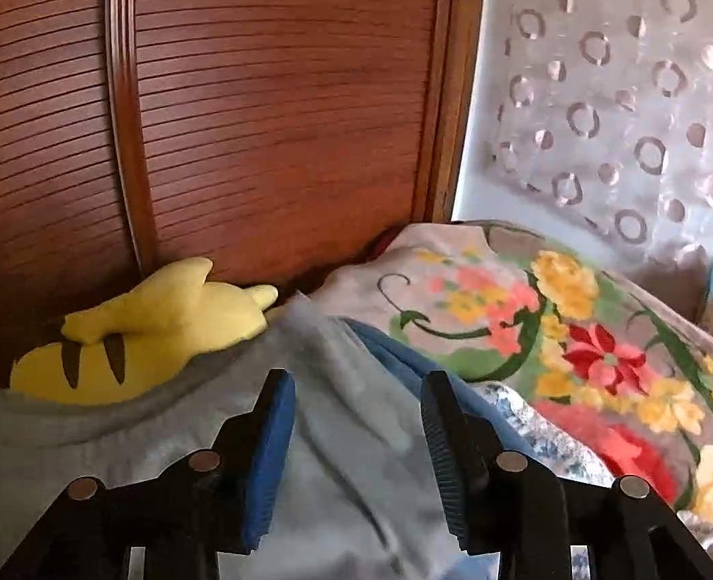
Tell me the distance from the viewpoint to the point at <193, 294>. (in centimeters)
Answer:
51.2
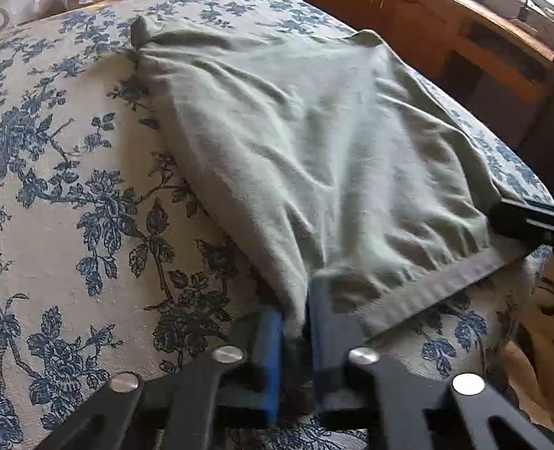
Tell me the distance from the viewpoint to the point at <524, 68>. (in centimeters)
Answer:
81.8
